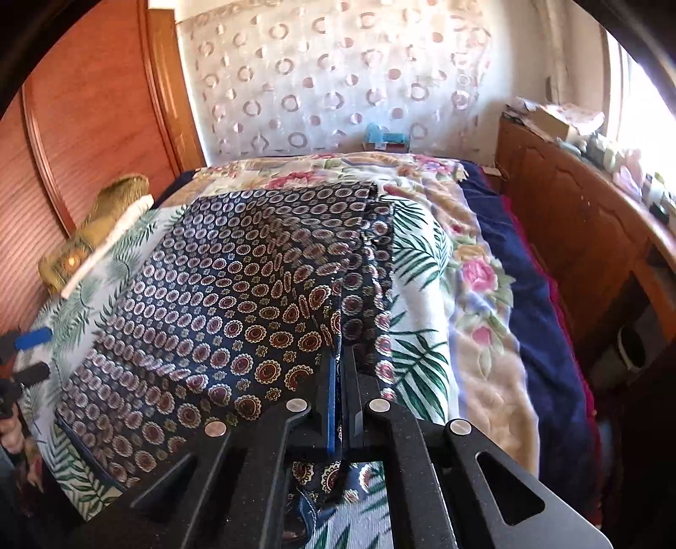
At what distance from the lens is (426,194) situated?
0.852m

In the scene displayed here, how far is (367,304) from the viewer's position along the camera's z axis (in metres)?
0.151

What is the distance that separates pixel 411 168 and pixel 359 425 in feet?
3.747

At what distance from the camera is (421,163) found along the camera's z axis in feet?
3.452

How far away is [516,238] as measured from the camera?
651 mm

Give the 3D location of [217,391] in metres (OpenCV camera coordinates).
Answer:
(-0.068, 0.059, 0.130)

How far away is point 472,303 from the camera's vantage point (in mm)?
513

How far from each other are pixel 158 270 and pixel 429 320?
0.255 metres

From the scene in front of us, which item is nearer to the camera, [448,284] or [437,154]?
[448,284]

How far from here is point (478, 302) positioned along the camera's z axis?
51.2cm

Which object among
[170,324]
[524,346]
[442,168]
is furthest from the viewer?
[442,168]

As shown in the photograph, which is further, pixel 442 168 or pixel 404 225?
pixel 442 168

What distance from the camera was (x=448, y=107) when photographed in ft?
4.512

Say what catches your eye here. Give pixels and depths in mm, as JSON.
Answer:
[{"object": "floral blanket", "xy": [477, 270], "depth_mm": 578}]

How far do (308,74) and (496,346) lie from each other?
6.310 feet

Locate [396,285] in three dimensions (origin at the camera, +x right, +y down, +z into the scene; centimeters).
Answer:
(4.6, -0.2, 20.3)

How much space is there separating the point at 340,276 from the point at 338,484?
0.121 meters

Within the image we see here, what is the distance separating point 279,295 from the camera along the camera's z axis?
0.568ft
